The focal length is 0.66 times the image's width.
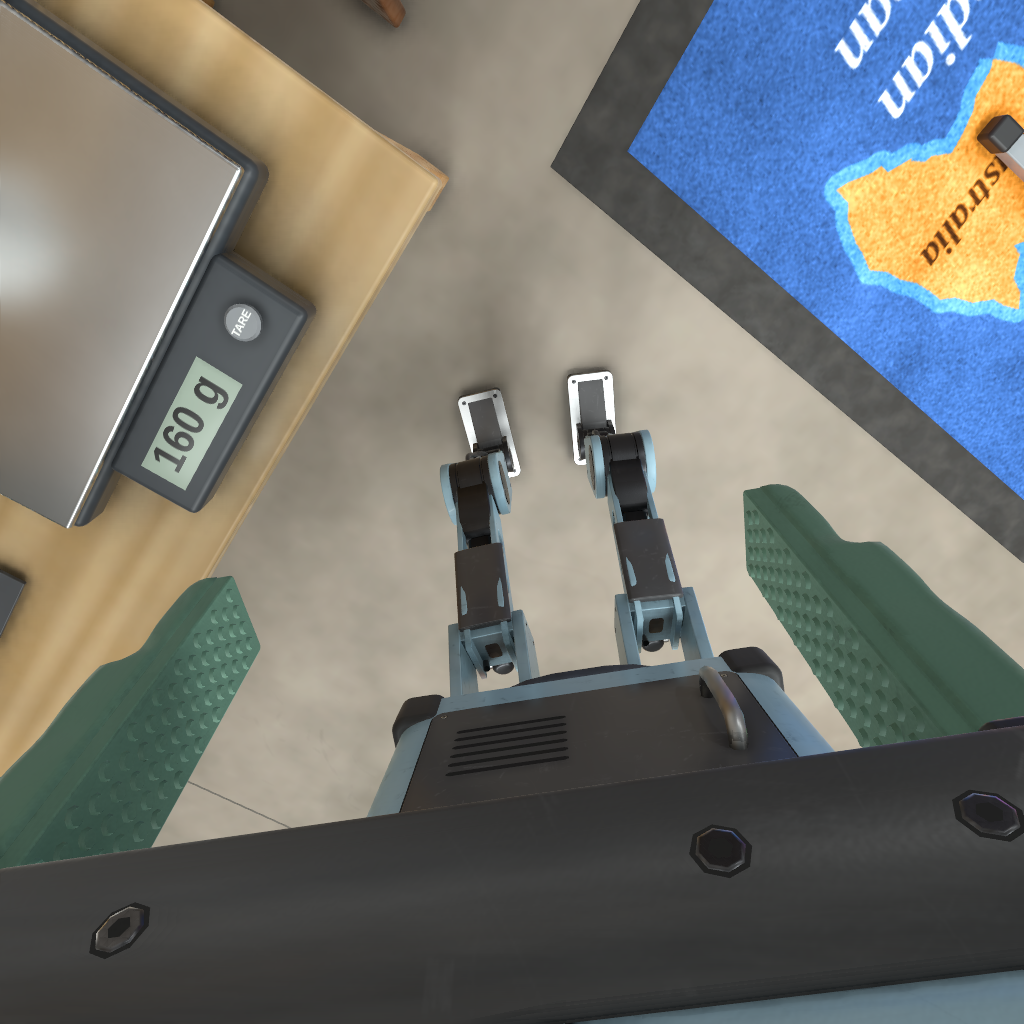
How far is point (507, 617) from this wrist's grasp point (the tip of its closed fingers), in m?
0.683

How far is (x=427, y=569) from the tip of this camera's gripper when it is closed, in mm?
1467

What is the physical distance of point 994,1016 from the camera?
0.041 m

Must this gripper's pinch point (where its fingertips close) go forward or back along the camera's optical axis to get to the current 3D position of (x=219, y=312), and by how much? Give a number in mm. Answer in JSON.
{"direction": "forward", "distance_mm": 301}

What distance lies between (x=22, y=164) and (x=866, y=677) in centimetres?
51.3

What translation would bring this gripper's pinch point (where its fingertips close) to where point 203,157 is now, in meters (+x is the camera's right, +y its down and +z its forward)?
(-0.177, -0.222, 0.254)

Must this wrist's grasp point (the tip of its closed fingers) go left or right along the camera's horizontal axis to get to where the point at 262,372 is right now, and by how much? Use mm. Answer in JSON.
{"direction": "left", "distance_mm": 165}

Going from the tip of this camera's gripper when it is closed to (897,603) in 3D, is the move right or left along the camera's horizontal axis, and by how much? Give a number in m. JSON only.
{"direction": "right", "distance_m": 0.060}

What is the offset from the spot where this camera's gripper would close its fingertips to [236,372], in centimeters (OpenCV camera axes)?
(-18.3, -10.8, 31.7)

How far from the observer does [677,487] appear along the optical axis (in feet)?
4.994

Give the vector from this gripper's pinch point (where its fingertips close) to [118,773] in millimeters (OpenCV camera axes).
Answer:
(-55, 27, -47)

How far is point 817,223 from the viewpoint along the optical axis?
4.262ft

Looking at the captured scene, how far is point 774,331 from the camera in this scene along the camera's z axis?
1382 millimetres

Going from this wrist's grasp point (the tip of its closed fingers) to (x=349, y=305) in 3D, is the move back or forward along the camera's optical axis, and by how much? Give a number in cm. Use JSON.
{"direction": "forward", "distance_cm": 33.8}

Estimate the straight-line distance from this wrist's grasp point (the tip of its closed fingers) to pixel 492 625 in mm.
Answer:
690

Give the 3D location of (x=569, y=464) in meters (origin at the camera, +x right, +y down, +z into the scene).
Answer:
(0.125, -0.103, 1.498)

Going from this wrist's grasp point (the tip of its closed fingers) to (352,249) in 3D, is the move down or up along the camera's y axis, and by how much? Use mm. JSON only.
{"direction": "up", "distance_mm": 194}

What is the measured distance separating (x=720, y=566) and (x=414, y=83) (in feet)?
3.824

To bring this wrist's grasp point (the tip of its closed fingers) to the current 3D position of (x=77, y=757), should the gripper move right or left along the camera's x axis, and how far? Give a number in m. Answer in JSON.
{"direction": "left", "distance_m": 0.059}

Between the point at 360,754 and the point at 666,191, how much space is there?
1519 millimetres
